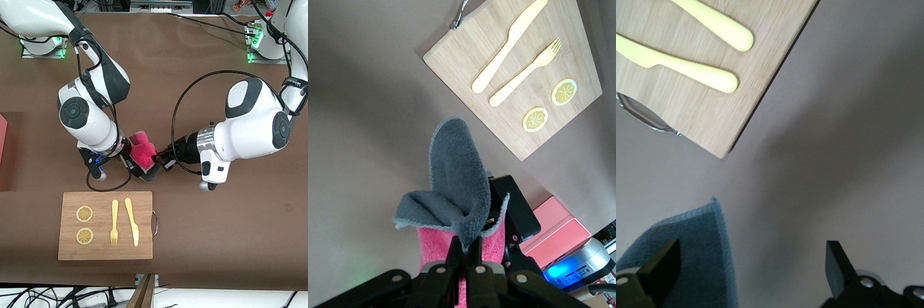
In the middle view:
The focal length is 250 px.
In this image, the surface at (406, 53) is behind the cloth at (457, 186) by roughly 18 centimetres.
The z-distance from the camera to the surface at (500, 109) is 47 centimetres.
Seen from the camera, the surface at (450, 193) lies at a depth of 19 centimetres.
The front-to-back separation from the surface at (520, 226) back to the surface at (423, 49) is 10 centimetres.
